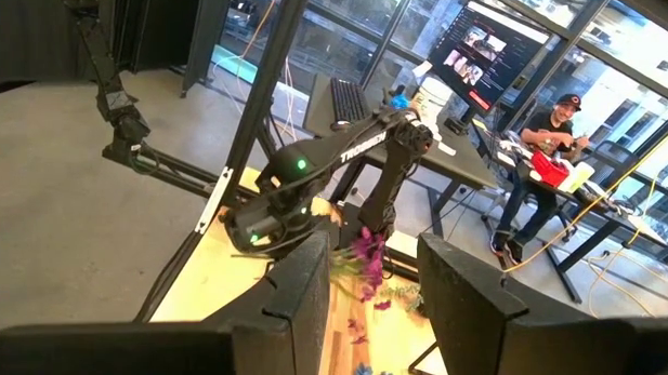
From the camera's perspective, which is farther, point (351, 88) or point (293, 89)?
point (293, 89)

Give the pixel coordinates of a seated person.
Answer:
(552, 122)

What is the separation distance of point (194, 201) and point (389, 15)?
253.9 cm

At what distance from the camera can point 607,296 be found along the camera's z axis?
311.9 cm

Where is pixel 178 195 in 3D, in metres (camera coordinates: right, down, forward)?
(-0.856, 0.042, 1.957)

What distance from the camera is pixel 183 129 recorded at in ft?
8.035

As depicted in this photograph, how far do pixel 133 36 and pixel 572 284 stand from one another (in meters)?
4.038

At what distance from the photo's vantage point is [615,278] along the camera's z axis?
11.466 feet

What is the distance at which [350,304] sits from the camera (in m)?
0.774

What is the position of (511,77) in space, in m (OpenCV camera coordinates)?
(0.586, -0.364, 1.129)

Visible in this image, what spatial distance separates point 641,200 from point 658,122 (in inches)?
34.73

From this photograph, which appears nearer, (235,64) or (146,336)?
(146,336)

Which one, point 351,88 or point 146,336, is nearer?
point 146,336

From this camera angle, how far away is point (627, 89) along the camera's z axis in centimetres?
329.9

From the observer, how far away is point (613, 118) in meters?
3.424

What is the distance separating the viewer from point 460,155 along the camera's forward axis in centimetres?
142.7

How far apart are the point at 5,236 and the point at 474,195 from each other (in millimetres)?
3339

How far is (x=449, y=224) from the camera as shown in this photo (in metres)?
2.940
